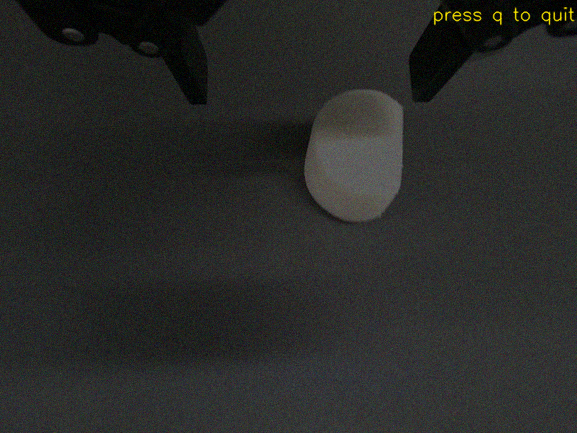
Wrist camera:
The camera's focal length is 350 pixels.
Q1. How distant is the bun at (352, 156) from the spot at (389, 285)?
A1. Best guess: 6.3 centimeters.

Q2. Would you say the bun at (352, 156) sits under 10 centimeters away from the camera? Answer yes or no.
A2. No.

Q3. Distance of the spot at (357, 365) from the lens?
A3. The spot at (357, 365) sits about 14.7 centimeters away.

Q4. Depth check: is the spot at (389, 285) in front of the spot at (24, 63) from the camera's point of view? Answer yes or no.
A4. Yes.

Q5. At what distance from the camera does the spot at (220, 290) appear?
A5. I'd say 15.6 centimeters.

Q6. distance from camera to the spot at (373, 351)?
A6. 15.1 centimeters.

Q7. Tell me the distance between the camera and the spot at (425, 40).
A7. Maybe 13.6 centimeters.

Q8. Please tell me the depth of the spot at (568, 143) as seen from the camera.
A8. Maybe 21.3 centimeters.

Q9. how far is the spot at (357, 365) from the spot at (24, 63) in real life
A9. Roughly 24.5 centimeters in a straight line.

